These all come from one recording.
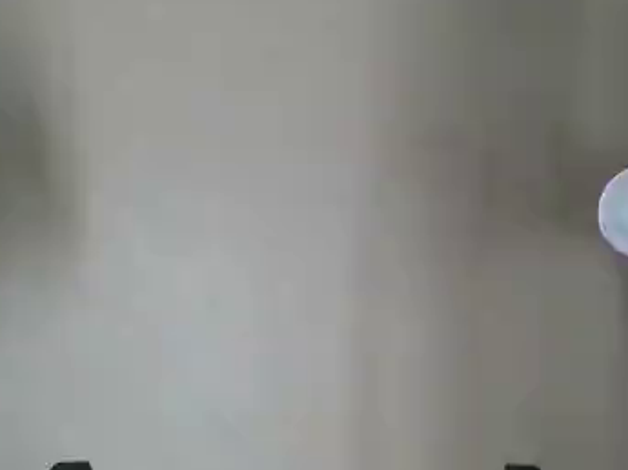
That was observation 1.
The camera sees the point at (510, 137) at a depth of 60.1 centimetres.
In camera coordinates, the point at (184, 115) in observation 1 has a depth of 60.2 centimetres.
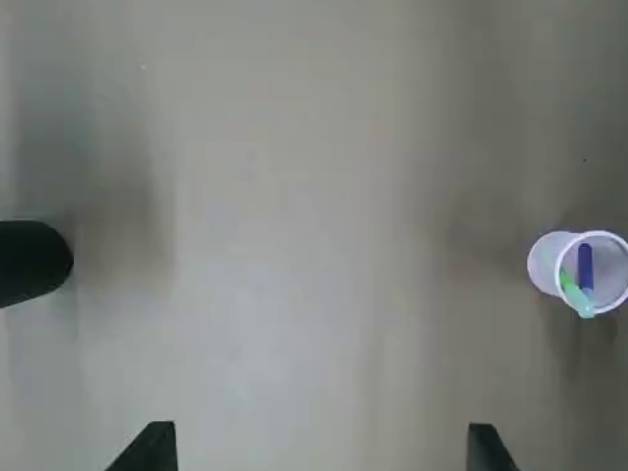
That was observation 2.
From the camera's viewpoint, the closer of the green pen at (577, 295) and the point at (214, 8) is the green pen at (577, 295).
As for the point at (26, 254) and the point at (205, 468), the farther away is the point at (205, 468).
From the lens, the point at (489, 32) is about 59.6 centimetres away.
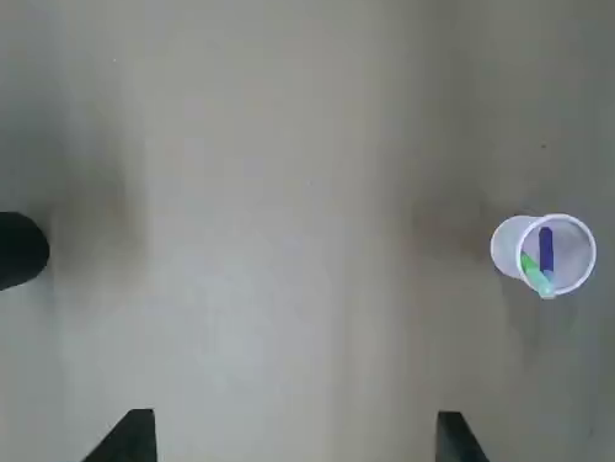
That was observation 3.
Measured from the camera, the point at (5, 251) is 53.9 centimetres away.
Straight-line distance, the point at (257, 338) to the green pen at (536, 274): 35.5 centimetres.
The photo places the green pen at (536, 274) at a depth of 52.1 centimetres.
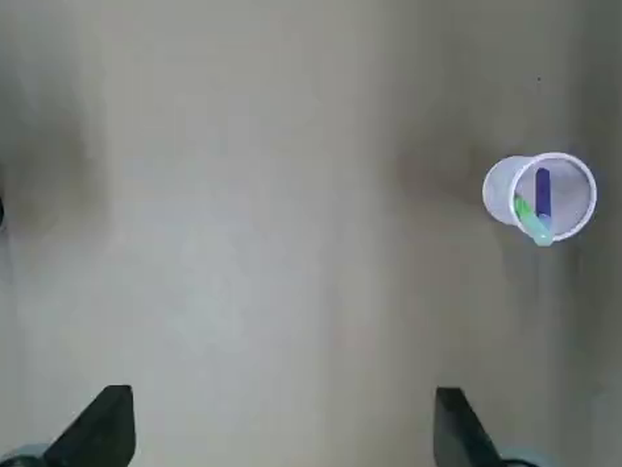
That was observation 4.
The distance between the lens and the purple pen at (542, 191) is 58.9 centimetres.
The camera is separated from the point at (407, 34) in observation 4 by 58.3 centimetres.
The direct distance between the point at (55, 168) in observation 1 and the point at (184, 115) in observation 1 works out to 12.0 centimetres.
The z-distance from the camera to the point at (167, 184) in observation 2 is 63.4 centimetres.
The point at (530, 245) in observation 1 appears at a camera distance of 61.3 centimetres.
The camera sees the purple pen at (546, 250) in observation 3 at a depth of 59.0 centimetres.
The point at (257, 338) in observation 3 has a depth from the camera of 63.3 centimetres.
